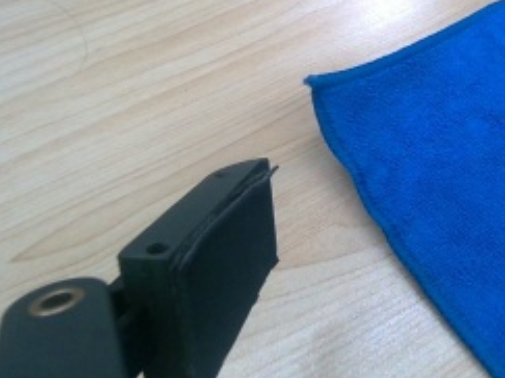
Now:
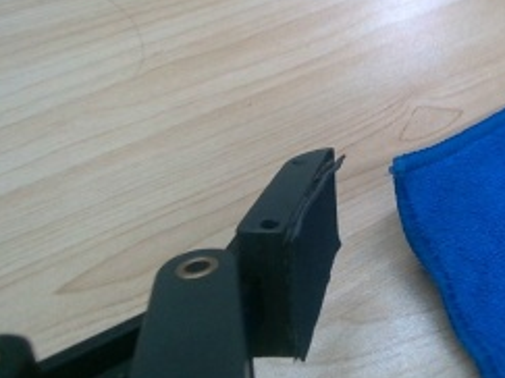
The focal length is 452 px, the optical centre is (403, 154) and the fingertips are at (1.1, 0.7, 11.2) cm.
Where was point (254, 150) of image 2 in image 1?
[189, 129]
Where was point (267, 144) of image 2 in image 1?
[201, 123]
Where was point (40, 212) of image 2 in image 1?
out of view
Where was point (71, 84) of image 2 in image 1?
[19, 81]
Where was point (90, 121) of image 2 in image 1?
[37, 113]
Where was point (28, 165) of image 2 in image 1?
out of view
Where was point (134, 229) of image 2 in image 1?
[80, 204]
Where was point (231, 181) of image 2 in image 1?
[169, 157]
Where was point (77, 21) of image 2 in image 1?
[23, 24]
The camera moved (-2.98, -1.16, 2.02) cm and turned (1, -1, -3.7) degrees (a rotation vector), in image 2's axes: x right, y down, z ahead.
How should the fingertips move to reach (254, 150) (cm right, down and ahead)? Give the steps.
Match in image 1: (189, 129)
Lens distortion: small
Corrected for the turn = (189, 129) rotated by (-1, 1, 3.7) degrees = (201, 124)
Shift in x = 201 - 254 = -53 px
Pixels from centre = 201 - 403 = -202 px
Depth = (focal length * move right - pixels from centre * move ahead) / shift = (452 * (-2.98) - (-202) * 2.02) / (-53) = (-1346.96 - (-408.04)) / (-53) = -938.92 / (-53) = 17.7 cm
Right of the camera = (x - centre x) * depth / focal length = (254 - 403) * 17.7 / 452 = -5.8 cm
Down from the camera = (y - centre y) * depth / focal length = (150 - 154) * 17.7 / 452 = -0.2 cm
From the fingertips = (right, down, depth) - fingertips = (-5.8, -0.2, 17.7) - (1.1, 0.7, 11.2) = (-6.9, -0.9, 6.5) cm
Is that point where the fingertips would close? no
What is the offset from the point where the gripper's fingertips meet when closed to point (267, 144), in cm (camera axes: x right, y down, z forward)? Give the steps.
Match in image 1: (201, 123)
Lens distortion: small
Corrected for the turn = (201, 123) rotated by (-1, 1, 3.7) degrees = (213, 119)
Shift in x = 213 - 267 = -54 px
Pixels from centre = 213 - 403 = -190 px
Depth = (focal length * move right - pixels from centre * move ahead) / shift = (452 * (-2.98) - (-190) * 2.02) / (-54) = (-1346.96 - (-383.8)) / (-54) = -963.16 / (-54) = 17.8 cm
Right of the camera = (x - centre x) * depth / focal length = (267 - 403) * 17.8 / 452 = -5.4 cm
Down from the camera = (y - centre y) * depth / focal length = (144 - 154) * 17.8 / 452 = -0.4 cm
From the fingertips = (right, down, depth) - fingertips = (-5.4, -0.4, 17.8) - (1.1, 0.7, 11.2) = (-6.5, -1.1, 6.6) cm
Is that point where the fingertips would close? no
